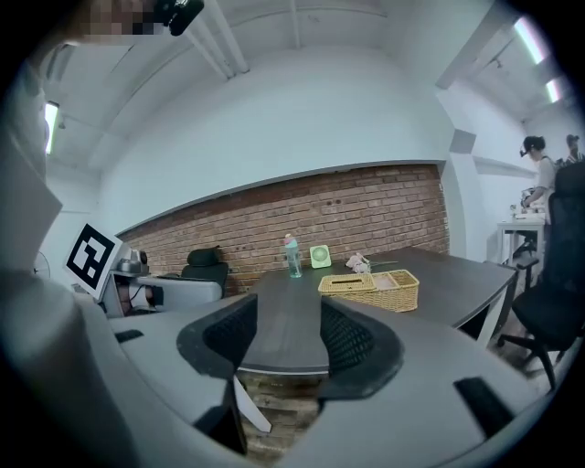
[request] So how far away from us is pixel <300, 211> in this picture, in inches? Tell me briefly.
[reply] Depth: 41.0 in.
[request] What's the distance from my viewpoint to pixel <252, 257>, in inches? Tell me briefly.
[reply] 43.3 in or so.
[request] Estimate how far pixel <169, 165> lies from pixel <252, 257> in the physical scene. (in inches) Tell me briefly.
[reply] Straight line: 49.4 in.
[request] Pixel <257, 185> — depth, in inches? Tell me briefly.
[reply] 38.9 in from the camera.
